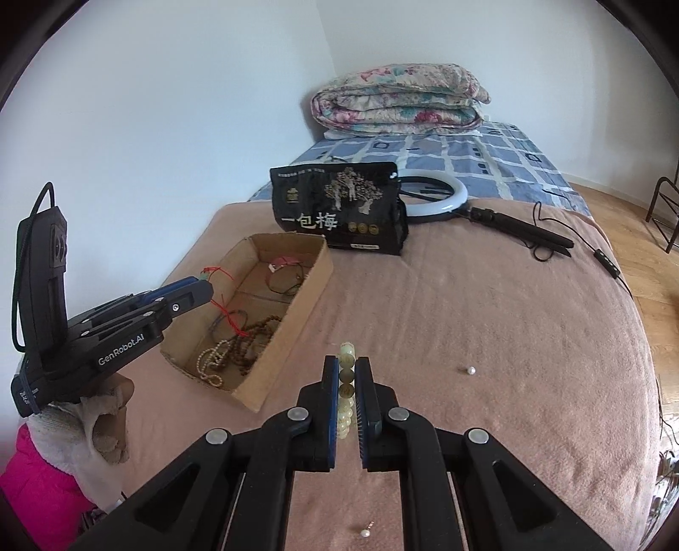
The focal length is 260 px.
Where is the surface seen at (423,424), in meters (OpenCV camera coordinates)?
(0.025, 0.039, 0.069)

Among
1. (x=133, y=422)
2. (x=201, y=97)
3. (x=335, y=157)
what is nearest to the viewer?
(x=133, y=422)

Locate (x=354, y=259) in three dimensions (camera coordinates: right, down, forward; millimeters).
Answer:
(22, -59, 428)

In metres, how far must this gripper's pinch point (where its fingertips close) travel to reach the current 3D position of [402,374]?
0.173

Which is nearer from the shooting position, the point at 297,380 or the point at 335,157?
the point at 297,380

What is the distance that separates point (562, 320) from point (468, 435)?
335 mm

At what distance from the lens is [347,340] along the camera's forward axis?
1.069 ft

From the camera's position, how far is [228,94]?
0.564 metres

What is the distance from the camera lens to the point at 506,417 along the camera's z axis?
21.4 centimetres

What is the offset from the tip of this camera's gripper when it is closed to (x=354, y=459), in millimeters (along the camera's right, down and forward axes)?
(12, 130, 98)

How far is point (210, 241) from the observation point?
58.1 cm

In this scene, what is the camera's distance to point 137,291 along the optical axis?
46.2 centimetres

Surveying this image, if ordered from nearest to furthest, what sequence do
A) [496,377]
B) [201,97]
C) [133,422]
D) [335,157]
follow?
[496,377], [133,422], [201,97], [335,157]

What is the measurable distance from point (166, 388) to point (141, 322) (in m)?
0.298

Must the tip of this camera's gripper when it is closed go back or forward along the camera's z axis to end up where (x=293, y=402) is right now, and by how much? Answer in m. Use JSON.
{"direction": "forward", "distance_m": 0.153}

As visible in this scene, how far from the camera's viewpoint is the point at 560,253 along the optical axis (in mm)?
335

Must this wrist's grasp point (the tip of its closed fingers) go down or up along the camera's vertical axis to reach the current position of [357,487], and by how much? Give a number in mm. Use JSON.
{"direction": "down", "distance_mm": 153}

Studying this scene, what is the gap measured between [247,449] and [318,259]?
30.1 cm

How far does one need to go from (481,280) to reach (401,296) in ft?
0.408

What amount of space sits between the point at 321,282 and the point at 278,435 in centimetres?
31.8

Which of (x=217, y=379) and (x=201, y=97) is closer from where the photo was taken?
(x=217, y=379)

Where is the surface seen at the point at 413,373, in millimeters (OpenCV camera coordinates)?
(81, 89, 277)

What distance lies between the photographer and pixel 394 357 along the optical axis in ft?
0.975

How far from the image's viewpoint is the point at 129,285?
441 millimetres

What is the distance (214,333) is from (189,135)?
0.530 metres

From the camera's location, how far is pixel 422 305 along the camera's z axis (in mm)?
338
